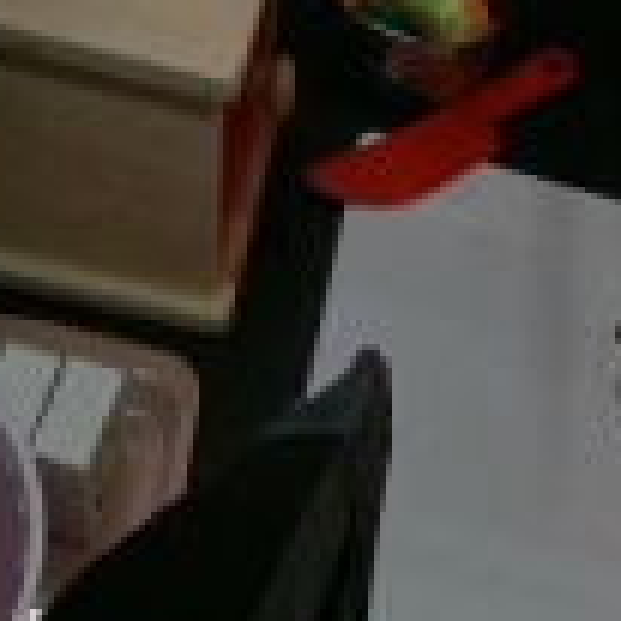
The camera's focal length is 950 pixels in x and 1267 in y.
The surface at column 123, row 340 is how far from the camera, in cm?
42.3
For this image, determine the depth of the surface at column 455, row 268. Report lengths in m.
0.459
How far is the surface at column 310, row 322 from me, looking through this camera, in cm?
43.6
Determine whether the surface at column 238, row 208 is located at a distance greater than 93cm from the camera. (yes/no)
No.
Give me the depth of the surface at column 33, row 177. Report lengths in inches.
16.0
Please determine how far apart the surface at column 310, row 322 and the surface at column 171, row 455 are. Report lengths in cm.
8.2
